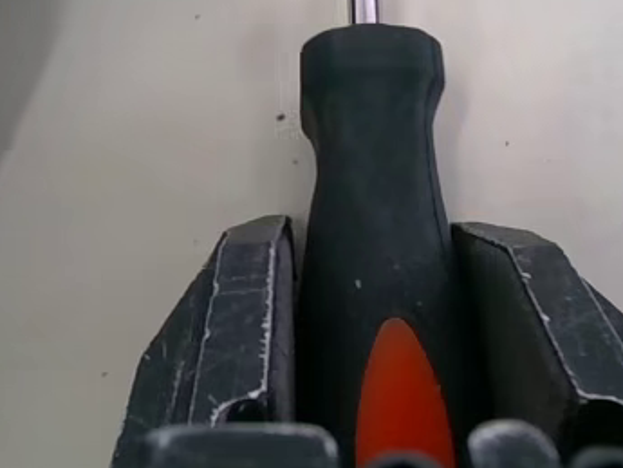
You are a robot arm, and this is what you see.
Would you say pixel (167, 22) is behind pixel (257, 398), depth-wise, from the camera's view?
yes
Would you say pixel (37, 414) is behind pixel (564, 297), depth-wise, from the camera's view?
yes
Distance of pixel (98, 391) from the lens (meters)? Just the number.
0.096
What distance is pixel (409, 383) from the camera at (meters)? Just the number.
0.081
